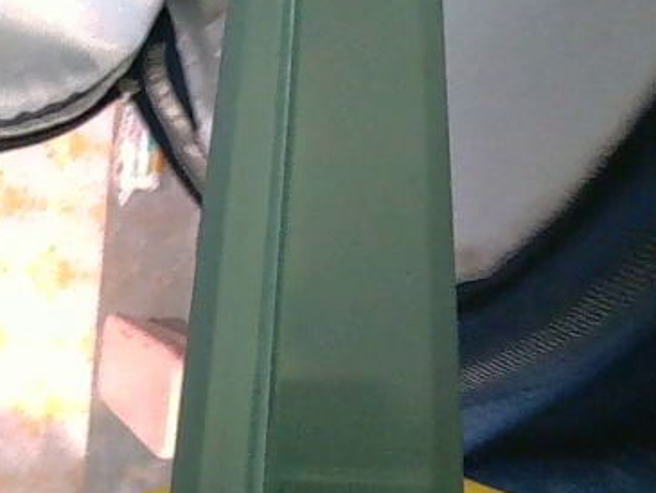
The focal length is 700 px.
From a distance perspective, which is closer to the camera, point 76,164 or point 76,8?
point 76,8

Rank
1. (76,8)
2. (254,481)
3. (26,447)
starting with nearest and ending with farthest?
1. (254,481)
2. (76,8)
3. (26,447)

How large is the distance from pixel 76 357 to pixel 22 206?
0.17 meters

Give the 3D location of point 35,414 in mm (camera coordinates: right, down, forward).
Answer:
(-306, 175, 724)

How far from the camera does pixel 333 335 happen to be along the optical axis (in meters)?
0.07

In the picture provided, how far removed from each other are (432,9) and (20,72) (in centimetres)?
18.3

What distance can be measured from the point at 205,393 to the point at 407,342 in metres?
0.02

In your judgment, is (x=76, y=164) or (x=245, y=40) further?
(x=76, y=164)

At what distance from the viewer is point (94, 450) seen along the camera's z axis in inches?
25.61

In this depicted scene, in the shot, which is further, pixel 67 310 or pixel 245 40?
pixel 67 310

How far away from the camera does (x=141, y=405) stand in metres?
0.46

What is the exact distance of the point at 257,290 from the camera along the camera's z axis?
7.0 cm

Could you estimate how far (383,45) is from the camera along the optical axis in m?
0.08

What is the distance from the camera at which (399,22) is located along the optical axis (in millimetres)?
83

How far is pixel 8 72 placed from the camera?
0.22m

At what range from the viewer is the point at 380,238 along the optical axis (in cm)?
7.3

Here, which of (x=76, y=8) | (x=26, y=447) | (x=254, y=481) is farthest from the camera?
(x=26, y=447)

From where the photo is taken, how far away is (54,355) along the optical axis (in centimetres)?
73.9

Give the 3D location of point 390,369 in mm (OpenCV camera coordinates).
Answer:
(6, 12, 69)

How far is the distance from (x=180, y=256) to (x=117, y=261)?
0.17 m

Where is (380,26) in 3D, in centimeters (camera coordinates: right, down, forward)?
(0.6, -2.6, 8.2)

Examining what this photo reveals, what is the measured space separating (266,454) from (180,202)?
18.34 inches
